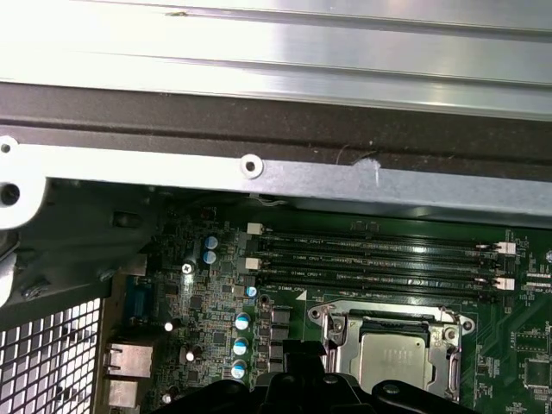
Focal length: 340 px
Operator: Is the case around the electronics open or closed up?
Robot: The case is open, so the electronics inside are exposed.
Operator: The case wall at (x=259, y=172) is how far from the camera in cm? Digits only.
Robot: 6.8
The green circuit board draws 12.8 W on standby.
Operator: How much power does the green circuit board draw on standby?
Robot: The green circuit board draws 12.8 W on standby.
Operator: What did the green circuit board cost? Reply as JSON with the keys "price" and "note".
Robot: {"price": null, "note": "The photo can't show what the circuit board cost."}
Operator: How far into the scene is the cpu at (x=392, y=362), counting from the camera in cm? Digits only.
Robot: 20.2
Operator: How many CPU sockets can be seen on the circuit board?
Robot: Just one.
